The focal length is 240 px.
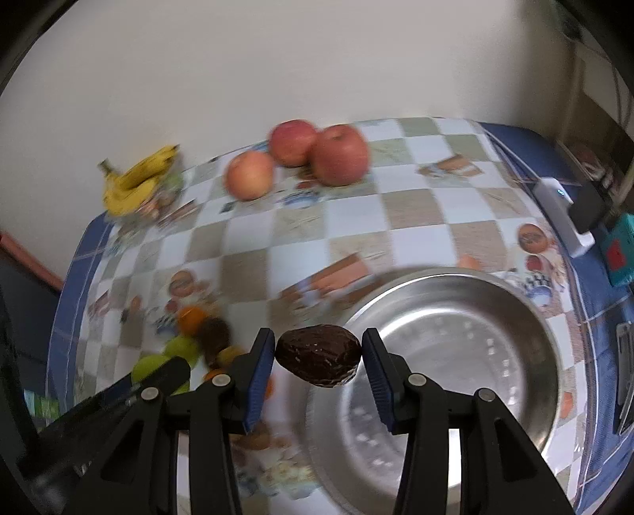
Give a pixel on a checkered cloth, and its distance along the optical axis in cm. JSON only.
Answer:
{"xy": [416, 206], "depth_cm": 25.1}

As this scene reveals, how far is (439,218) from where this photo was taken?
23.6cm

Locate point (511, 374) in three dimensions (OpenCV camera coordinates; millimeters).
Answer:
(181, 95, 155)

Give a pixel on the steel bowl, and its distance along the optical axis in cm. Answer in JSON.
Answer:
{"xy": [456, 357], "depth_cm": 18.1}

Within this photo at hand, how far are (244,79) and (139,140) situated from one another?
25.8 cm

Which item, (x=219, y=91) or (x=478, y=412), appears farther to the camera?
(x=219, y=91)

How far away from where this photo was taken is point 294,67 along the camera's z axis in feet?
0.912

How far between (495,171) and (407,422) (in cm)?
36.2

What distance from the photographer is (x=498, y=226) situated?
0.213 m

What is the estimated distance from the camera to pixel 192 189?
0.393 m

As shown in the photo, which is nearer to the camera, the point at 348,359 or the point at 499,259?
the point at 348,359

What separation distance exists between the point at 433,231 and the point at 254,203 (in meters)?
0.233

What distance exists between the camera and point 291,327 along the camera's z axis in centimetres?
23.0

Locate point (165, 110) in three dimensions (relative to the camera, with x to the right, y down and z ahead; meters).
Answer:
(-0.278, -0.298, 0.309)

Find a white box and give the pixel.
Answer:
(563,216)

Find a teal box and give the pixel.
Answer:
[618, 254]

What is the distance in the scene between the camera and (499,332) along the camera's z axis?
0.573 ft

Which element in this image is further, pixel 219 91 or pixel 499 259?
pixel 219 91

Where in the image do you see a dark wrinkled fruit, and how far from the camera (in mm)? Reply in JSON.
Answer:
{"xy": [318, 359], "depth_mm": 109}

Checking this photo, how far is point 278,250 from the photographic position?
0.267 meters

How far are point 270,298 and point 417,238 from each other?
0.536ft

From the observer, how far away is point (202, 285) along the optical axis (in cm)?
27.7
